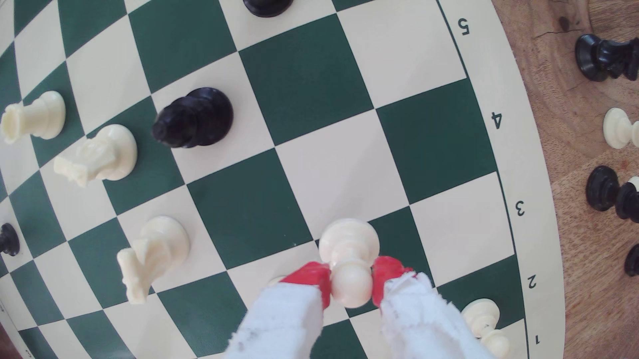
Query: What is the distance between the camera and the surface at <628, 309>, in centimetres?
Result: That's 17 cm.
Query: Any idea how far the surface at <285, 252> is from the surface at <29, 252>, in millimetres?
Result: Close to 143 mm.
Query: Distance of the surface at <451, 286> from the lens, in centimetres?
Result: 16 cm from the camera.
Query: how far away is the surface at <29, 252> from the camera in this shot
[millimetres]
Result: 152 mm, roughly.
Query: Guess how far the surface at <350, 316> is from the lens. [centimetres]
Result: The camera is 16 cm from the surface at <350, 316>.
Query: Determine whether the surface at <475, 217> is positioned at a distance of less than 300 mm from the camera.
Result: yes
